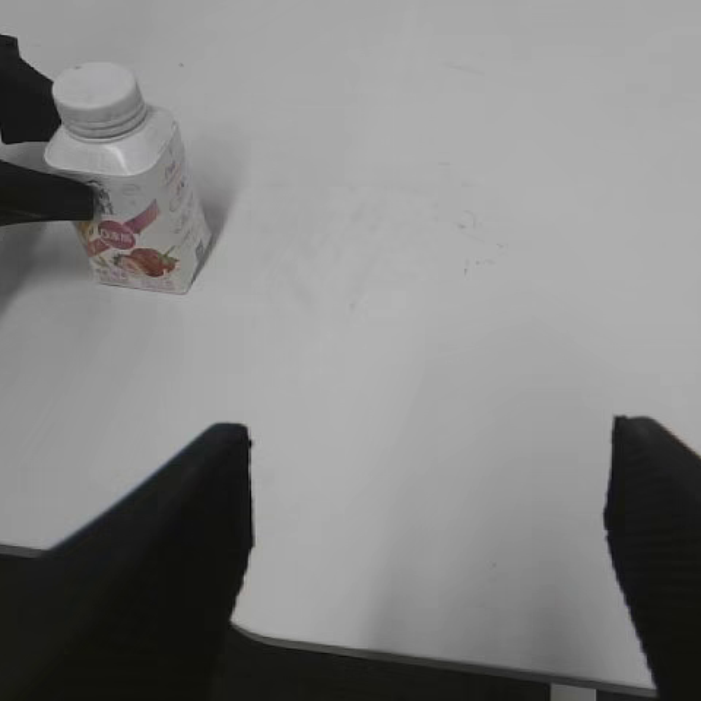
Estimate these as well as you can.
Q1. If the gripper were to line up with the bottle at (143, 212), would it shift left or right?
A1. Left.

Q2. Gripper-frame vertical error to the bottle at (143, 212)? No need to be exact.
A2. Down: 3 centimetres.

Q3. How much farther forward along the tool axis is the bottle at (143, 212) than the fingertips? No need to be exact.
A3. Approx. 28 centimetres.

